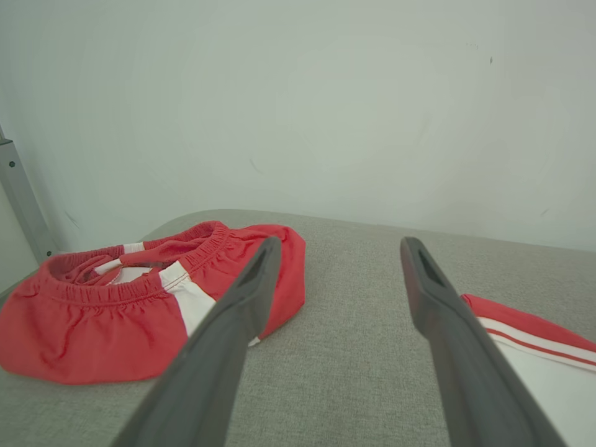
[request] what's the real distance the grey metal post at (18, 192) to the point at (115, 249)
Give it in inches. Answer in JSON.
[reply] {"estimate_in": 19.4}
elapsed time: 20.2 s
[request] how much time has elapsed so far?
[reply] 20.2 seconds
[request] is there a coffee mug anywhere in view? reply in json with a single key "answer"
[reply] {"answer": "no"}
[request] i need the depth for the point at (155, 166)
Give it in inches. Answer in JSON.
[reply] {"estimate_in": 23.9}
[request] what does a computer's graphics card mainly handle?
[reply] rendering images and video
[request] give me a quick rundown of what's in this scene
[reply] a red garment with white stripes and an elastic waistband lies on a grey surface on the left, and another red and white piece of fabric is partly visible on the right. two grey gripper fingers reach in from the bottom, and there's a plain pale wall behind, with a grey metal post at the left edge.
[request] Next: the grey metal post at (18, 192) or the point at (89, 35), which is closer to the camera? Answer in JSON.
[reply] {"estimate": "point at (89, 35)"}
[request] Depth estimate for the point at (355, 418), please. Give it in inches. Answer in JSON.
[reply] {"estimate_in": 7.0}
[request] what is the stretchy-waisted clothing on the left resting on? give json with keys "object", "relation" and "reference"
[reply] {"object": "red garment with white stripes", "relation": "on", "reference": "grey surface"}
